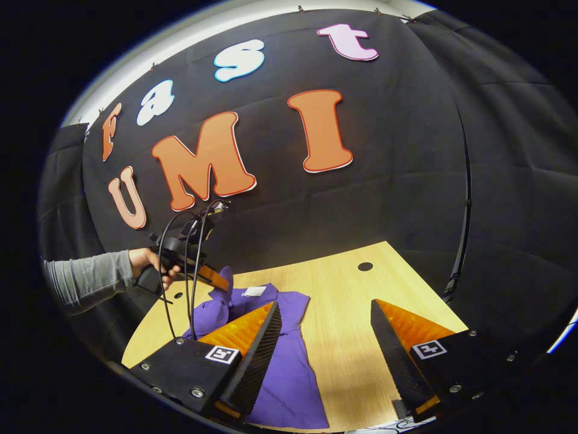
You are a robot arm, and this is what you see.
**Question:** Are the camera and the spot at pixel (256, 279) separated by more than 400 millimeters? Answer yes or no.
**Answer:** Yes.

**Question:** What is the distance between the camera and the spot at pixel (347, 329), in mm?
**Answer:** 370 millimeters.

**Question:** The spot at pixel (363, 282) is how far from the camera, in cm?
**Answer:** 53.6 centimeters.

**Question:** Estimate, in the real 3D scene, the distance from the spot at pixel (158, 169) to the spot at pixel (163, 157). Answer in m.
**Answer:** 0.058 meters.

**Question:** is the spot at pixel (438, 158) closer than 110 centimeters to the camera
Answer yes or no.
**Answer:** Yes.

